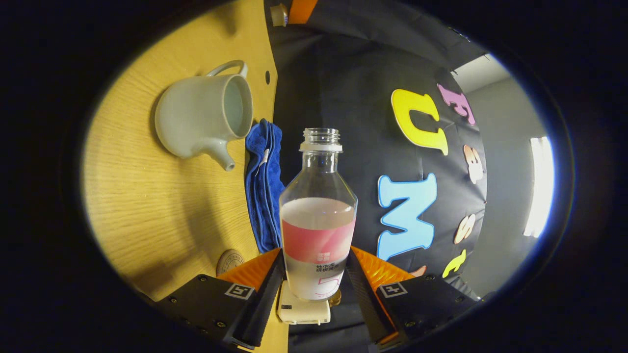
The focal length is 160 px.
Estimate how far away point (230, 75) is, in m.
0.090
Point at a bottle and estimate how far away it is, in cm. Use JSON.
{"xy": [317, 197], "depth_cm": 9.9}
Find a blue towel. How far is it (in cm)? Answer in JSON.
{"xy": [265, 187], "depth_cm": 31.0}
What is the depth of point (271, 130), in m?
0.380
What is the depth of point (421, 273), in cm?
53.7
